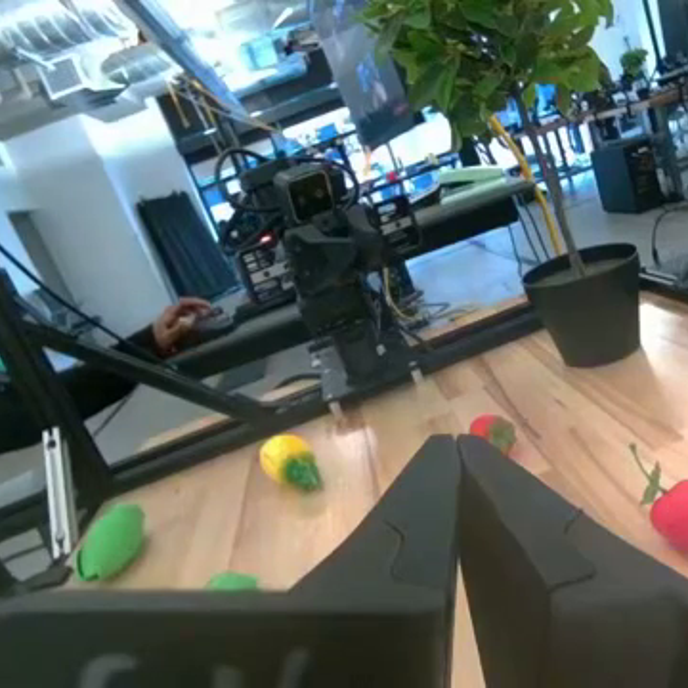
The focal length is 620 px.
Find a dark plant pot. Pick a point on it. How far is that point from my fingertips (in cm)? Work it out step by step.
Where the fingertips would meet: at (463, 453), depth ≈ 10.9 cm
Dark plant pot: at (585, 304), depth ≈ 59.1 cm
Forward = object depth − fingertip depth = 59.1 − 10.9 = 48.2 cm
Right of the fingertips ≈ 16.3 cm
Down from the fingertips ≈ -5.9 cm
Distance = √(forward² + right² + down²) = √(48.2² + 16.3² + (-5.9)²) = 51.2 cm
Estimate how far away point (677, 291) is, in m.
0.707
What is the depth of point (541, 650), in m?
0.062
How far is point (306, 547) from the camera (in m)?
0.498
